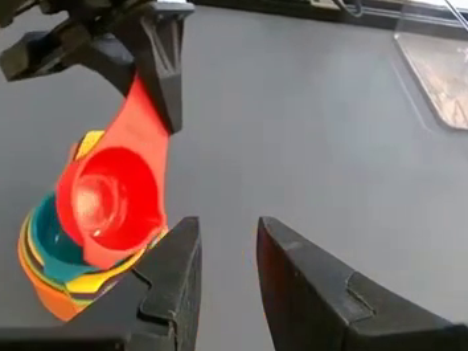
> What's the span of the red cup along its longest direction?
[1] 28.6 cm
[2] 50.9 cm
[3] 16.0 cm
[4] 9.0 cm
[4]
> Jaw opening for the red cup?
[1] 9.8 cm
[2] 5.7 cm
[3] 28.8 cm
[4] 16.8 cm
[2]
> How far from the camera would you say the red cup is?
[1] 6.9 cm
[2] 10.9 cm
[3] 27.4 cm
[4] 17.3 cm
[3]
